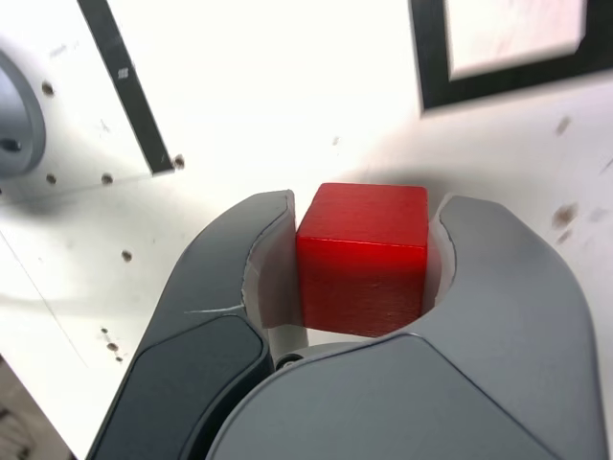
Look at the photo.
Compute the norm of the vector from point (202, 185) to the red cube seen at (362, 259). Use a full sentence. The distance of point (202, 185) from the red cube seen at (362, 259) is about 182 mm.
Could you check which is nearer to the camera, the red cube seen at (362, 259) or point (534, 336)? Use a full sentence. Comparing the red cube seen at (362, 259) with point (534, 336), the nearer to the camera is point (534, 336).
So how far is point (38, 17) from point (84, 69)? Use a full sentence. Going straight from point (38, 17) to point (84, 69) covers 38 mm.
